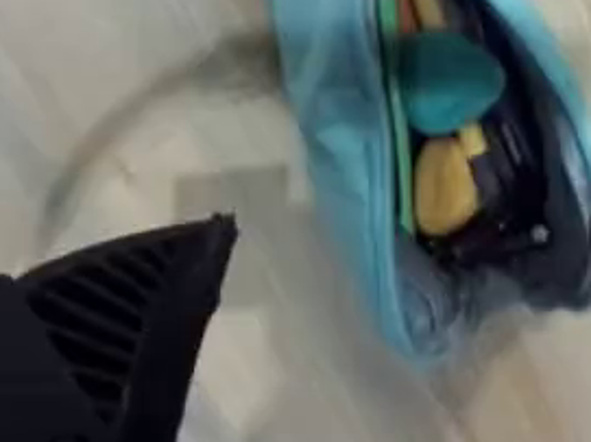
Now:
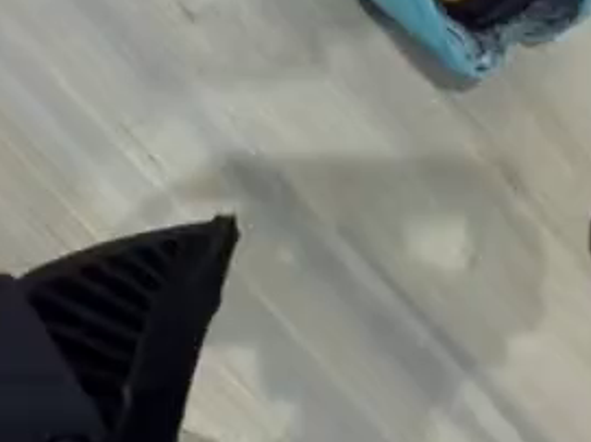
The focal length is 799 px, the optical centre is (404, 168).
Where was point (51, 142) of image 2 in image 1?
out of view
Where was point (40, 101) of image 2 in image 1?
out of view
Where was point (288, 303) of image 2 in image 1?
out of view
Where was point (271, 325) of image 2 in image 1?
out of view
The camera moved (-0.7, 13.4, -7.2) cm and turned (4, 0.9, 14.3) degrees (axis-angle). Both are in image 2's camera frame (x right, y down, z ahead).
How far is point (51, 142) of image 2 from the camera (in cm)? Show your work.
Match in image 1: out of view, so can't triangulate
Estimated depth ≈ 40.3 cm
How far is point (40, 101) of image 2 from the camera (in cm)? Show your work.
Match in image 1: out of view, so can't triangulate
Estimated depth ≈ 40.0 cm
